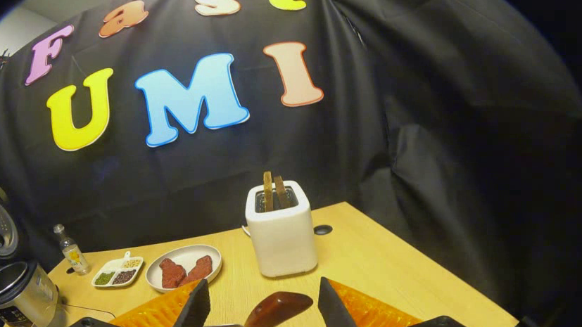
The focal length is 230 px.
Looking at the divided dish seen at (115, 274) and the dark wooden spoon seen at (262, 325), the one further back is the divided dish.
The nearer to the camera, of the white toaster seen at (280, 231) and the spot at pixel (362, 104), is the white toaster seen at (280, 231).
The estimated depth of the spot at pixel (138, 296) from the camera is 33 centimetres.
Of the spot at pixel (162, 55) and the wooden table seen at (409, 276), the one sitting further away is the spot at pixel (162, 55).
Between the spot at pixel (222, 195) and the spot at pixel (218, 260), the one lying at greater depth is the spot at pixel (222, 195).
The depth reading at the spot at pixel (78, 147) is 53 centimetres.
